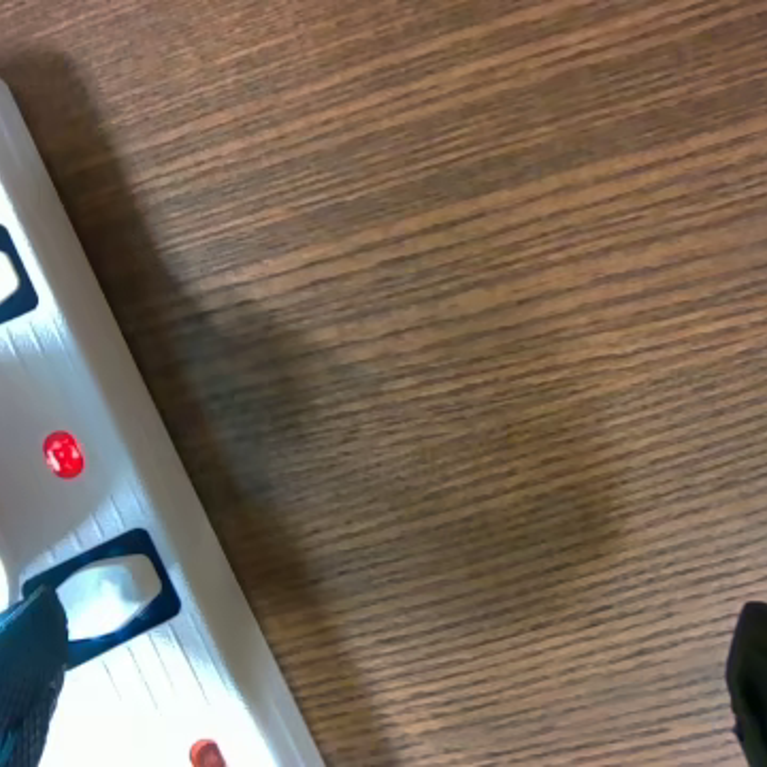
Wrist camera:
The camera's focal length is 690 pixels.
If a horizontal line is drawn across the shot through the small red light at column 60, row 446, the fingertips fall below it.
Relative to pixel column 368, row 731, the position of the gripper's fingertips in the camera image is higher.
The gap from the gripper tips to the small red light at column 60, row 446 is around 61 mm.
